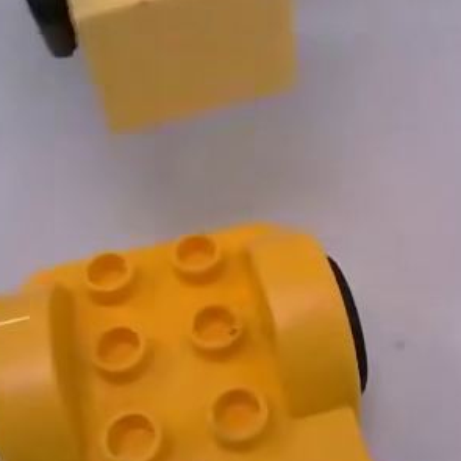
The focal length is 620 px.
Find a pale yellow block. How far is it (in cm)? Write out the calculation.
Location: (191, 52)
Opposite edges: (75, 32), (294, 32)
Size in pixels = 294 − 75 = 219 px
True size ≈ 3.4 cm
Depth = focal length × true size / size in pixels = 620 × 3.4 / 219 = 9.6 cm
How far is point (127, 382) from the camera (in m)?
0.099
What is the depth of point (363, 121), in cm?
16.5
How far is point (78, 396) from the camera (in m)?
0.097
